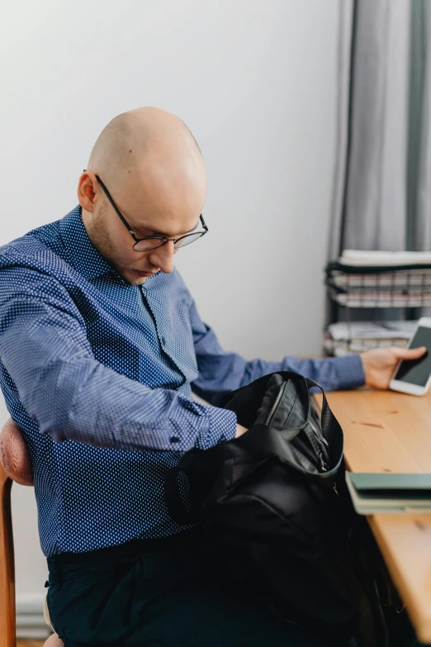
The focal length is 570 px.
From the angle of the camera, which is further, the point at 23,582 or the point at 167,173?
the point at 23,582

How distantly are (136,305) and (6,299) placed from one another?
29 centimetres

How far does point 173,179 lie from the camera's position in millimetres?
1005

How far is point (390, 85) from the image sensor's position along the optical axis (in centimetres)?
163

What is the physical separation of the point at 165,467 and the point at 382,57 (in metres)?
1.29

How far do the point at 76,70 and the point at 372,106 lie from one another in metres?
0.87

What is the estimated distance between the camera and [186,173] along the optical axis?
102 cm

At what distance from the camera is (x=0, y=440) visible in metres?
1.03

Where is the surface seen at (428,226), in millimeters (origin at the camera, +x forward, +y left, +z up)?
(1703, -638, 289)

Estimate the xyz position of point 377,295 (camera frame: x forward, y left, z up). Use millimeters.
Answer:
(1620, -461, 80)

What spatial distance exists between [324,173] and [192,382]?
2.62 feet

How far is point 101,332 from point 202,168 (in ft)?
1.20

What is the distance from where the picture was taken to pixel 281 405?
100 centimetres

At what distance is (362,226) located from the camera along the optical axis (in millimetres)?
1706

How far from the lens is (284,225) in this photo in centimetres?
182

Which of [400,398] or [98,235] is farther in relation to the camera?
[400,398]

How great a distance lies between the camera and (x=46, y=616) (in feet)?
3.55

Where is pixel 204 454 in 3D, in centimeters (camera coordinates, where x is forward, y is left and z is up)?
(92, 2, -21)

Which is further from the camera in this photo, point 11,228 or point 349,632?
point 11,228

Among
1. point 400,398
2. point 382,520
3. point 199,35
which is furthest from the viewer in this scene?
point 199,35

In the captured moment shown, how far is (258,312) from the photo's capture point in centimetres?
188

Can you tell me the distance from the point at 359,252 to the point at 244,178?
17.1 inches

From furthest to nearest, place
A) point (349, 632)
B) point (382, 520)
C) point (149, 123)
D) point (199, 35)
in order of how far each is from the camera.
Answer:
point (199, 35) > point (149, 123) > point (349, 632) > point (382, 520)
